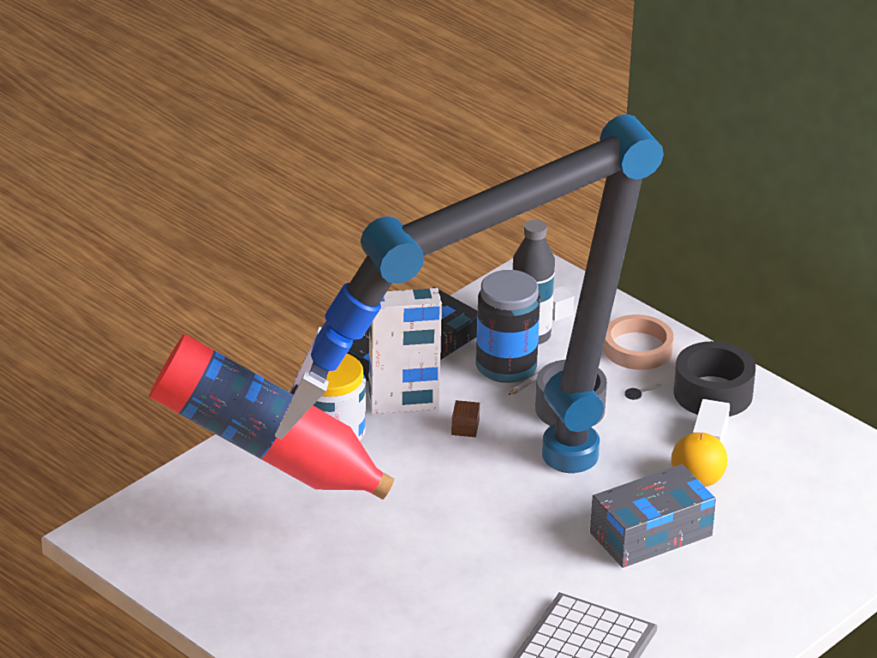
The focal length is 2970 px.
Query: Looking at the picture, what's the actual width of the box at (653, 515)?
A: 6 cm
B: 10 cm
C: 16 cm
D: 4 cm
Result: B
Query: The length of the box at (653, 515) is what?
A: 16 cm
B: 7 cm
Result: A
